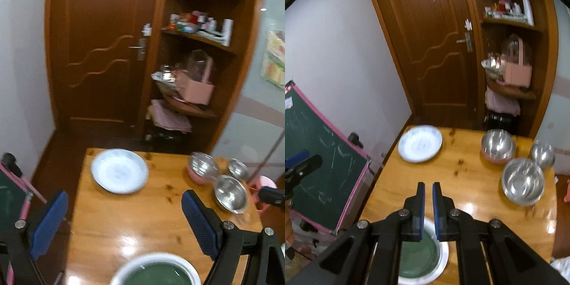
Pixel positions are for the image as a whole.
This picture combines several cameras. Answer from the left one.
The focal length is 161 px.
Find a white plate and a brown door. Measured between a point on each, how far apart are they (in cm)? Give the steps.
White plate: pixel (119, 171), depth ~ 53.9 cm
Brown door: pixel (98, 63), depth ~ 118.2 cm
Difference across the image ~ 80.3 cm
Depth difference = 118.2 - 53.9 = 64.3 cm
Distance = sqrt(difference across the image**2 + depth difference**2) = sqrt(80.3**2 + 64.3**2) = 102.9 cm
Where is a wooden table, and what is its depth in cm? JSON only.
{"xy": [137, 222], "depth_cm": 41.8}
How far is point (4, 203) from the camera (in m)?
0.421
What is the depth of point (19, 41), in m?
0.675
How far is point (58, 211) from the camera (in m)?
0.091
